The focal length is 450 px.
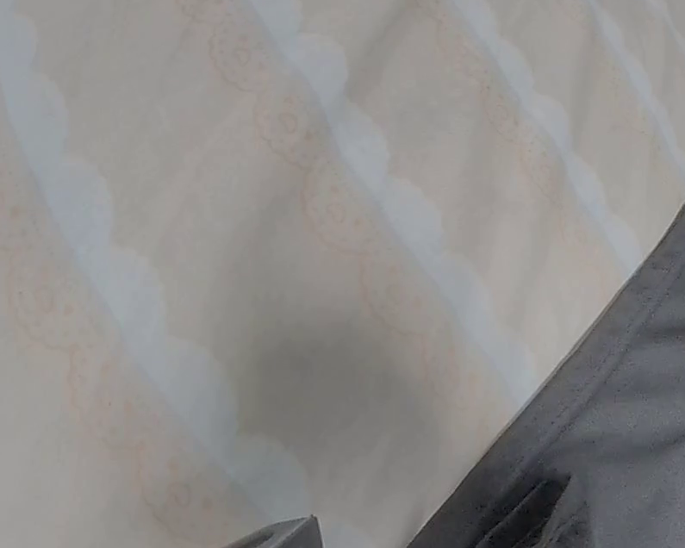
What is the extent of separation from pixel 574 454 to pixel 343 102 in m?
0.137

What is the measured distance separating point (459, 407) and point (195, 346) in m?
0.075

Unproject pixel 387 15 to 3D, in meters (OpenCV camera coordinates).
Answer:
(0.010, -0.093, 0.155)

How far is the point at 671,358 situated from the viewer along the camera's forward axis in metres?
0.143

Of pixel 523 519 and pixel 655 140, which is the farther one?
pixel 655 140

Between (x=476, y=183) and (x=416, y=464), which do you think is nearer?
(x=416, y=464)

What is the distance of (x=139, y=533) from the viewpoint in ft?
0.339

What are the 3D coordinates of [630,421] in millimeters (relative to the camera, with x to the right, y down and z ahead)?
(101, 54, 133)

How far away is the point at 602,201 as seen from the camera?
16.1 centimetres

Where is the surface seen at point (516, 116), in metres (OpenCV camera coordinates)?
(0.063, -0.062, 0.159)

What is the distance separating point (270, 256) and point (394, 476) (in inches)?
2.70

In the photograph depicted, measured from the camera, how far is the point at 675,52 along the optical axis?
0.204 m

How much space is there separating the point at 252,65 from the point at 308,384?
0.313ft

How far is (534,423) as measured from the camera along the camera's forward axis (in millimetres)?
126

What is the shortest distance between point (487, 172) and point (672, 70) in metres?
0.164

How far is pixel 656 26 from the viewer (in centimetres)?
20.4

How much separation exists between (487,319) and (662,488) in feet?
0.326

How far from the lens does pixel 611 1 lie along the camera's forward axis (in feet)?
0.645

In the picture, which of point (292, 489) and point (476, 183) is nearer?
point (292, 489)

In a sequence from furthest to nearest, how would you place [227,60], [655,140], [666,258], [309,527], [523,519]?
[655,140] > [666,258] > [227,60] > [523,519] > [309,527]

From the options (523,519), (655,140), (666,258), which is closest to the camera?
(523,519)

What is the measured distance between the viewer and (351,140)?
0.140 metres

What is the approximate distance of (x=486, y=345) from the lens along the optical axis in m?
0.134
